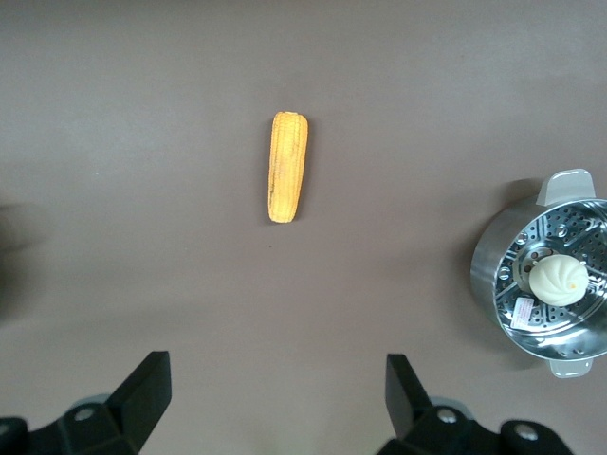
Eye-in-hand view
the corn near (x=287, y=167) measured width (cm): 4.9
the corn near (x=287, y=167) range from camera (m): 0.508
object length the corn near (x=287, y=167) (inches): 6.1
